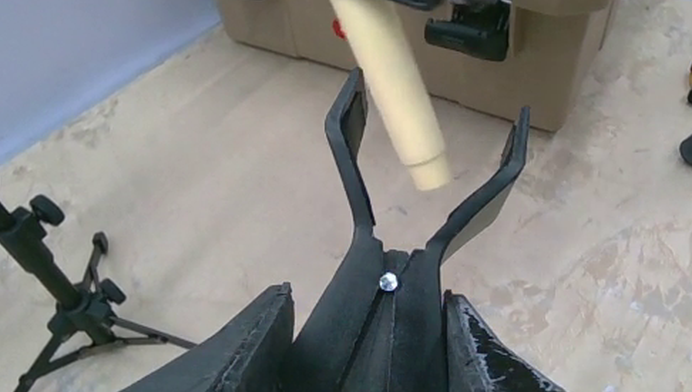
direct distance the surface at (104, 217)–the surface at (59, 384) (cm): 16.3
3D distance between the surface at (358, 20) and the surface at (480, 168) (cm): 26.6
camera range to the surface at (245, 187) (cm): 59.0
